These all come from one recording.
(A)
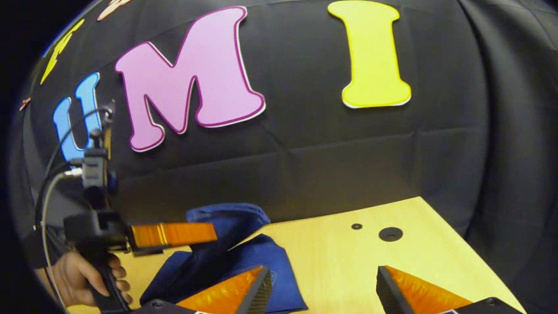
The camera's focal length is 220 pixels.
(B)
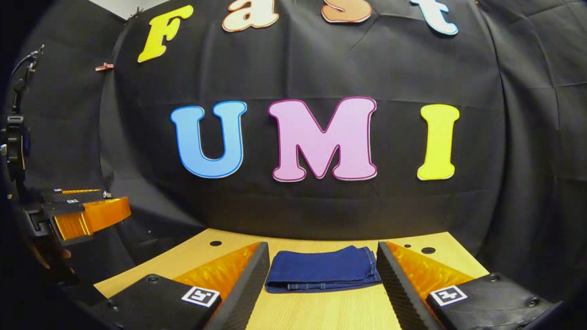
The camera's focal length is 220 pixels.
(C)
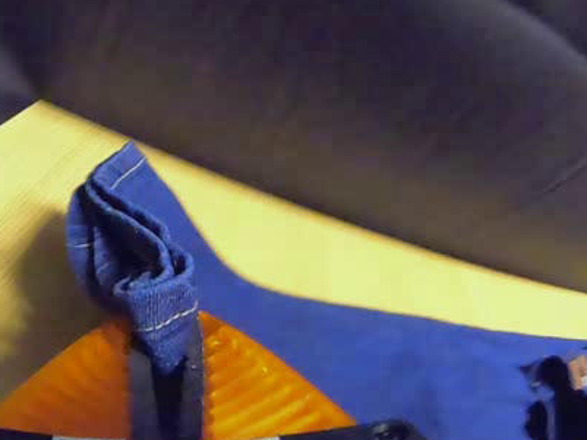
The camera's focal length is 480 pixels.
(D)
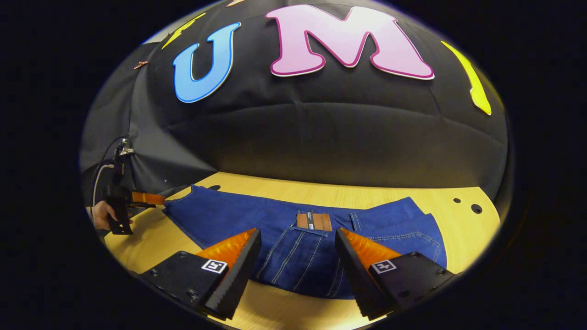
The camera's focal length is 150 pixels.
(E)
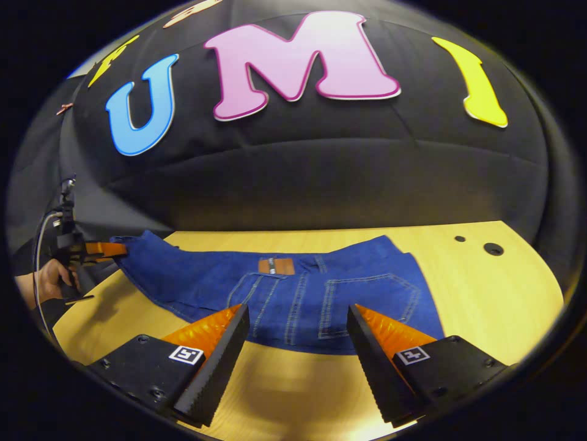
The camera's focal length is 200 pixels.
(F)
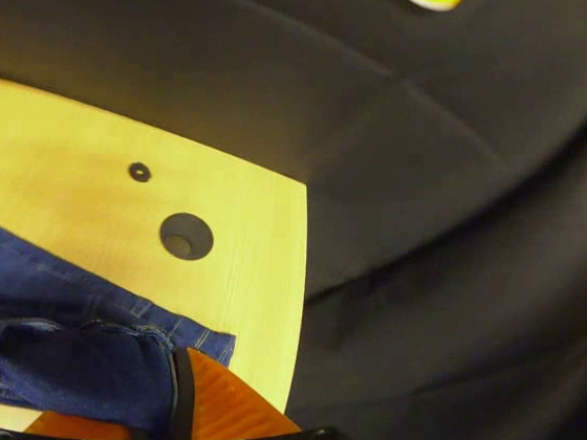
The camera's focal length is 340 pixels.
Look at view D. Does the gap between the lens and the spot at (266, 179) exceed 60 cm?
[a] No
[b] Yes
a
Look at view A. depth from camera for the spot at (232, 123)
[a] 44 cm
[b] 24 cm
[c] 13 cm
a
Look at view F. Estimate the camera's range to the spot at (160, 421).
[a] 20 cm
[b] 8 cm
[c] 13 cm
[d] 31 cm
b
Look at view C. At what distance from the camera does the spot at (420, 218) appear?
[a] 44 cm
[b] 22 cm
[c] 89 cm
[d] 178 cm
a
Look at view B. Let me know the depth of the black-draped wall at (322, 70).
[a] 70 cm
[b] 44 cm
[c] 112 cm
a
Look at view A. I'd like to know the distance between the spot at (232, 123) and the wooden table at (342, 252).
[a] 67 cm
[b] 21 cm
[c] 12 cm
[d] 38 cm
d
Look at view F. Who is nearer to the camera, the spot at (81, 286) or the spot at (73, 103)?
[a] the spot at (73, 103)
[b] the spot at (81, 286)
b
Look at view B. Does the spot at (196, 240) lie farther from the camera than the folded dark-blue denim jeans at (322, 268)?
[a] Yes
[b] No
a
